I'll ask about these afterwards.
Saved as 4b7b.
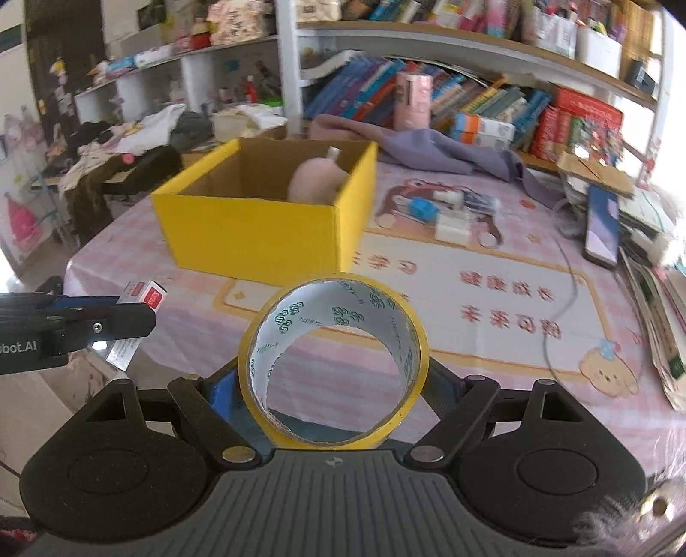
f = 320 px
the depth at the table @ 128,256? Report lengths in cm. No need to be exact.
44 centimeters
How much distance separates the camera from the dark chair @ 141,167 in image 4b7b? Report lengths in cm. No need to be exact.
70 centimeters
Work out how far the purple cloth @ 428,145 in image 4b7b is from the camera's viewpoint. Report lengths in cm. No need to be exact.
61 centimeters
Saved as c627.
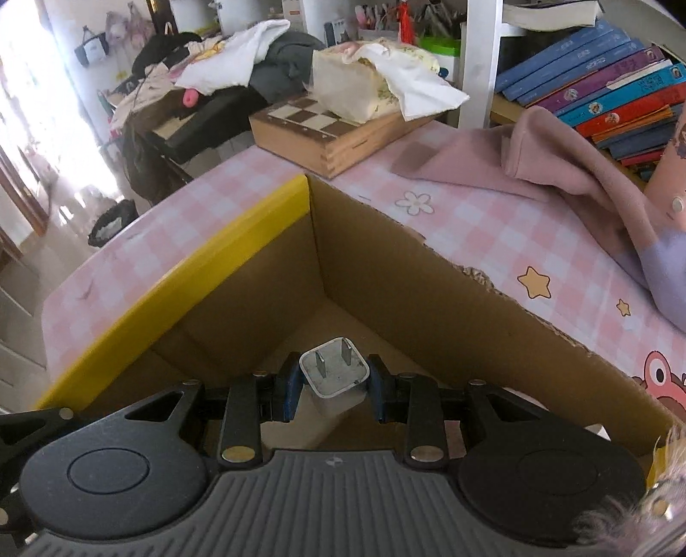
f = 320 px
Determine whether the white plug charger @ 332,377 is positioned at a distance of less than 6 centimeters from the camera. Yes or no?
no
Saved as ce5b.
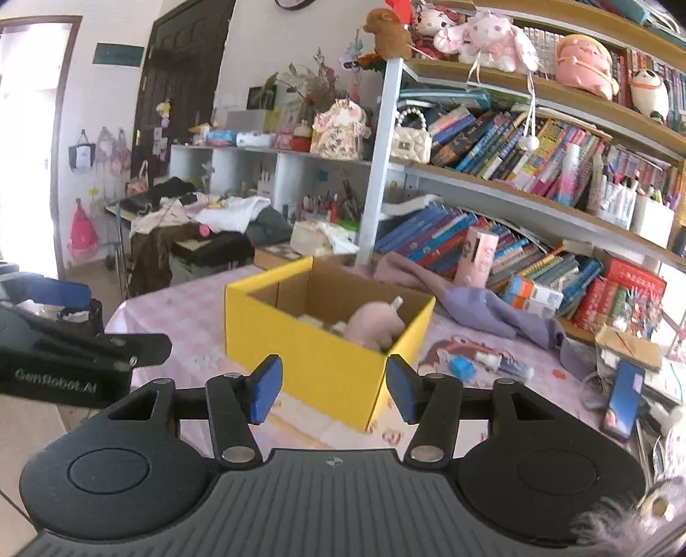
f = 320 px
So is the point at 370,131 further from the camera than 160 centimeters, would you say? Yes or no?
no
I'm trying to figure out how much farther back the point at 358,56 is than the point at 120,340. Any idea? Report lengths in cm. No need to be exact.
74 centimeters
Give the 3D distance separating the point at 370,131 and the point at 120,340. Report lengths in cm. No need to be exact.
88 centimeters
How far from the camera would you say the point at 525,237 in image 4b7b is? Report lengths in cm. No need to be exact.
46 centimeters
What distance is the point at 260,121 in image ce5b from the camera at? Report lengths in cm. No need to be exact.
127 centimeters
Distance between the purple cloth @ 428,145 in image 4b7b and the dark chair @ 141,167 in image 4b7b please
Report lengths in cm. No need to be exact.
72 centimeters
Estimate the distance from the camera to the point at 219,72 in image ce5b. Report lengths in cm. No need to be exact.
142 centimeters
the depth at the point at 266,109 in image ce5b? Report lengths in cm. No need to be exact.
125 centimeters
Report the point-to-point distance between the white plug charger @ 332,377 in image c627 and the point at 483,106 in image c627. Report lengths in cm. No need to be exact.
40 centimeters
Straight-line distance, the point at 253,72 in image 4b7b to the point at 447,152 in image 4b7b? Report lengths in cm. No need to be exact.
78 centimeters
